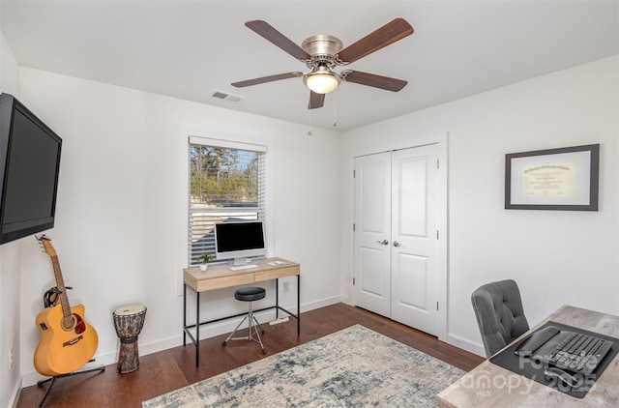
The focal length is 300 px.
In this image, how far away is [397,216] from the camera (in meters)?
3.80

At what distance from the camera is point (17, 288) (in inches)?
91.1

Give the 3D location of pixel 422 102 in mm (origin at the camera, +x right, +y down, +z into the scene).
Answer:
(1194, -1081, 3225)

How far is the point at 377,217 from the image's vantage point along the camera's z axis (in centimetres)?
405

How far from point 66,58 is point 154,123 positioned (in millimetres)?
840

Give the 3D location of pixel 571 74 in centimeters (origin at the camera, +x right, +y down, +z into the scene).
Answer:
(208, -102, 242)

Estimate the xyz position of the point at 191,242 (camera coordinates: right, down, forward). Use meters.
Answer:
(-1.27, 0.41, 3.27)

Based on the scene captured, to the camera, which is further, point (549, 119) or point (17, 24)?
point (549, 119)

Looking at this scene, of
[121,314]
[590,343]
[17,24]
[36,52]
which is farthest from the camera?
[121,314]

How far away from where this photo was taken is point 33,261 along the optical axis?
243 cm

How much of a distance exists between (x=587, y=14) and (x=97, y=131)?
12.0 ft

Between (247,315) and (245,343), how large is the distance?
418mm

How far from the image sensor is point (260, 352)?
2.99m

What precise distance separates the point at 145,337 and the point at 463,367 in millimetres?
2982

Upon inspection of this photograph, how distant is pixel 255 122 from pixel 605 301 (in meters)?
3.62

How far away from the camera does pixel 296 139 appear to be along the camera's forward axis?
13.4ft

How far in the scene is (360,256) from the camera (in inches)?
169

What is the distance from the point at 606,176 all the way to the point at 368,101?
6.68ft

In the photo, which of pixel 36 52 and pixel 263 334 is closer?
pixel 36 52

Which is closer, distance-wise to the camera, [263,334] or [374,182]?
[263,334]

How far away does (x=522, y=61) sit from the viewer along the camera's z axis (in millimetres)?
2305

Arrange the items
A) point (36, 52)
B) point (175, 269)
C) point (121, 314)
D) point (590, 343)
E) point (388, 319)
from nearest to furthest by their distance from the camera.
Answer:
point (590, 343), point (36, 52), point (121, 314), point (175, 269), point (388, 319)

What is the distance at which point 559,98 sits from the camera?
8.13 ft
